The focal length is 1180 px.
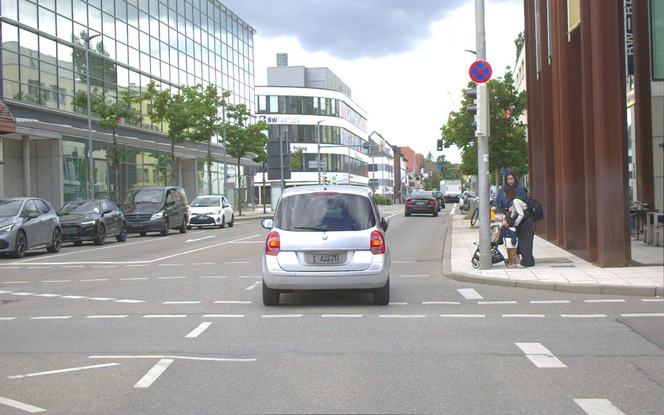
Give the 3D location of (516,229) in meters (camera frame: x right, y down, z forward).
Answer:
(3.21, 0.44, 20.40)

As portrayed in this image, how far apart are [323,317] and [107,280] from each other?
25.5 feet

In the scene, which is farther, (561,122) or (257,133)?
(257,133)

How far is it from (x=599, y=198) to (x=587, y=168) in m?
3.99

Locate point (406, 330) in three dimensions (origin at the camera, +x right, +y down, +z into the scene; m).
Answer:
(0.83, 1.35, 12.67)

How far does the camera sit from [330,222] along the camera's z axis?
577 inches

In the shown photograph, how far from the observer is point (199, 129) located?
72042mm

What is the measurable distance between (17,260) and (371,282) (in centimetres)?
1567

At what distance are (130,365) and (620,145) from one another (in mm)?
11479

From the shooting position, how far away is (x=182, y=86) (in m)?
61.1

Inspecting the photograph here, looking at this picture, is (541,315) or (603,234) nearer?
(541,315)

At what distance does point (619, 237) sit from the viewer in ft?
64.0

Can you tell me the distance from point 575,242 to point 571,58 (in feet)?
14.3

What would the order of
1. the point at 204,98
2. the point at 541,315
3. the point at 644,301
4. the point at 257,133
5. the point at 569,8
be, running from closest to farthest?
the point at 541,315 → the point at 644,301 → the point at 569,8 → the point at 204,98 → the point at 257,133

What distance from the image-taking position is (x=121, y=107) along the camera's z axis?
51.7m

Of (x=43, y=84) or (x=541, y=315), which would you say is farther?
(x=43, y=84)

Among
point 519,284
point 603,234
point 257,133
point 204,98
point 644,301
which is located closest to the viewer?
point 644,301

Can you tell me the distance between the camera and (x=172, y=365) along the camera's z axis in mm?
10319

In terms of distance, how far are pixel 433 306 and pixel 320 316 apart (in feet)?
6.34

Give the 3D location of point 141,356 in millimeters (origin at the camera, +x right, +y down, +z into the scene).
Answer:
(-1718, 1387, 10799)

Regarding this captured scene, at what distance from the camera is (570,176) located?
27059 mm

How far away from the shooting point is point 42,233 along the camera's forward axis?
30.1 meters

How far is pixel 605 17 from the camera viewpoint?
19688 millimetres
